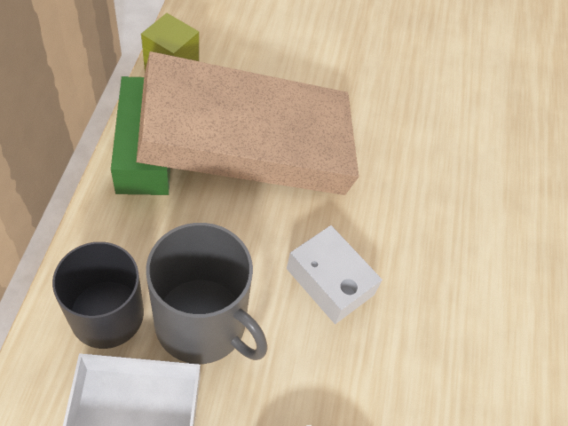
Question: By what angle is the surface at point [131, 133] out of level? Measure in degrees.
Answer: 0 deg

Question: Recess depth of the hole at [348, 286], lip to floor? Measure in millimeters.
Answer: 16 mm

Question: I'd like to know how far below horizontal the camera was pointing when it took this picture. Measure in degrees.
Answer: 57 deg

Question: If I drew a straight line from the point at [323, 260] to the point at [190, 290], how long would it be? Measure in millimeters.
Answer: 140 mm

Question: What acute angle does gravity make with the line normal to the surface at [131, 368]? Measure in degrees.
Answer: 90 deg

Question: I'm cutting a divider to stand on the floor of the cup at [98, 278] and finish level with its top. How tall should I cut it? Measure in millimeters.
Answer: 77 mm

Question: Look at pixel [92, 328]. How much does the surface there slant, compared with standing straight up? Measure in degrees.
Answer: 1 deg

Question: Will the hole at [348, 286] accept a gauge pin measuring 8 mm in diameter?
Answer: yep

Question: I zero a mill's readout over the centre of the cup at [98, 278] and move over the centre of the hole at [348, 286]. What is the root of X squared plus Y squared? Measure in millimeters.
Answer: 240 mm

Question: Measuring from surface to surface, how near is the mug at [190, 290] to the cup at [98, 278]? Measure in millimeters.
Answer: 10 mm

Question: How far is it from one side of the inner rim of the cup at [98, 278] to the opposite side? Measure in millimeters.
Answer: 72 mm

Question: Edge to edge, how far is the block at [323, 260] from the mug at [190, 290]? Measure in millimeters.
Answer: 62 mm

